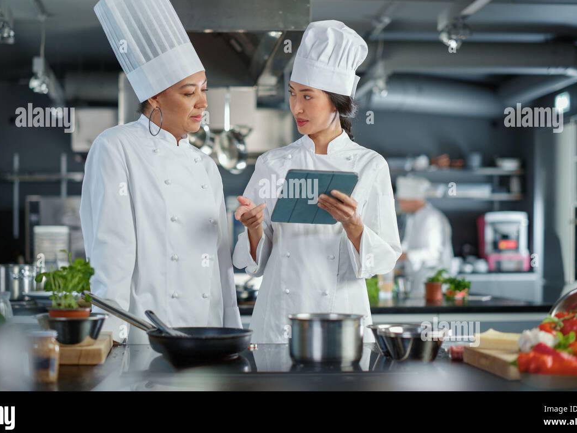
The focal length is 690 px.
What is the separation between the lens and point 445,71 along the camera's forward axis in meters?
6.28

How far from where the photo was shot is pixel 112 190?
203 cm

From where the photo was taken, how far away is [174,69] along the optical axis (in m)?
2.21

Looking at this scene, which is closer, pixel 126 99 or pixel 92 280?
pixel 92 280

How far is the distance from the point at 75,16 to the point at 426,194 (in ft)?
13.4

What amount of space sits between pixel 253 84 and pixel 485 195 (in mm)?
4400

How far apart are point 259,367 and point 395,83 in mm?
6202

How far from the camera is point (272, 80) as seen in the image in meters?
4.24

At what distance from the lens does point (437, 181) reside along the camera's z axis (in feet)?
27.0

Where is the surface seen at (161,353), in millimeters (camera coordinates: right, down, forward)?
(-282, 303, 1531)

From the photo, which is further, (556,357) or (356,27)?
(356,27)

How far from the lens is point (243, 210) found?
1.96 meters

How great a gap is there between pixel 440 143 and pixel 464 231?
113 centimetres

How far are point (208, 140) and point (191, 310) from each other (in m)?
3.14

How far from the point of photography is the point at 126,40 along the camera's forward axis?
7.46 feet

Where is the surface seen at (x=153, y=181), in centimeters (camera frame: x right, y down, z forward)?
(-41, -11, 211)

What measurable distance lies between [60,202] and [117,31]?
5399mm

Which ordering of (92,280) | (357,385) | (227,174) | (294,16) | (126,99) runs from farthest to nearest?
(227,174), (126,99), (294,16), (92,280), (357,385)

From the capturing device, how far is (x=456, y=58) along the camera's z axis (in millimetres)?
6150

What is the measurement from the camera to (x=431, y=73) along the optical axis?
25.5ft

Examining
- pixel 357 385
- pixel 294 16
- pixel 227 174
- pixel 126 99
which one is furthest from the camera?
pixel 227 174

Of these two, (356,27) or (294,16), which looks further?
(356,27)

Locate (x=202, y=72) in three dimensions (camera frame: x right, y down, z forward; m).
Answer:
(-0.29, -0.48, 2.28)
